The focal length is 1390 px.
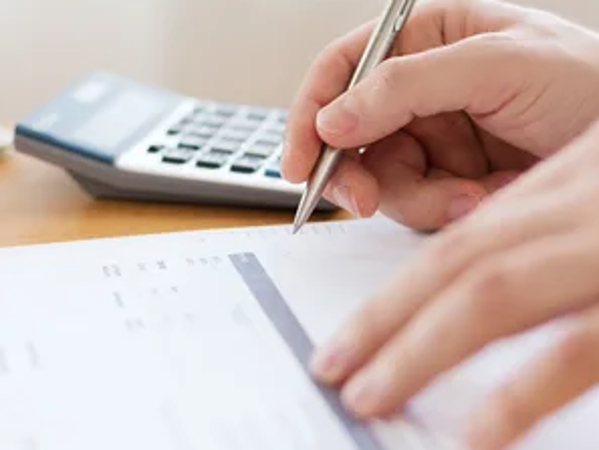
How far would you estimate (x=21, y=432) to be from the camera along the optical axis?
18.7 inches

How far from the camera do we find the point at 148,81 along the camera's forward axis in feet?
4.71

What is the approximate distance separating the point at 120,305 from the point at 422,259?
0.51ft

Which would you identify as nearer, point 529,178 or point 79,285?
point 529,178

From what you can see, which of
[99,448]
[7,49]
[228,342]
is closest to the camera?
[99,448]

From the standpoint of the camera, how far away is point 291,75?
1.46 m

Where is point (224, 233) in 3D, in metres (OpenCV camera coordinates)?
(-0.04, 0.00, 0.71)

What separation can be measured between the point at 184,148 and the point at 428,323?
36cm

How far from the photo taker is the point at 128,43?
1411 millimetres

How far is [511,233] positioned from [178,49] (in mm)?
997

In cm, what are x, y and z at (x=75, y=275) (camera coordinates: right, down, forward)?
(-10, 2, 64)

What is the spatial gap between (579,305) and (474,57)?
273mm

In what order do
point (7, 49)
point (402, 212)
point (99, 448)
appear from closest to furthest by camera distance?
point (99, 448) < point (402, 212) < point (7, 49)

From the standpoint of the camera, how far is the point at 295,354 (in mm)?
539

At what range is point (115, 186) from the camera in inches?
30.9

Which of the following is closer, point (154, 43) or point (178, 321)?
point (178, 321)

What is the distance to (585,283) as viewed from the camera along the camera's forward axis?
45 centimetres

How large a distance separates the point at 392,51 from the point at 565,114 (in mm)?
122

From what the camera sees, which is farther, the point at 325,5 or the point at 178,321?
the point at 325,5

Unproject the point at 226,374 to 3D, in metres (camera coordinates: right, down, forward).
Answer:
(-0.03, 0.06, 0.52)

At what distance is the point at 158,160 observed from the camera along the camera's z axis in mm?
791

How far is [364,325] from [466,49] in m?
0.25

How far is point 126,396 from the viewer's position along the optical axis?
50cm
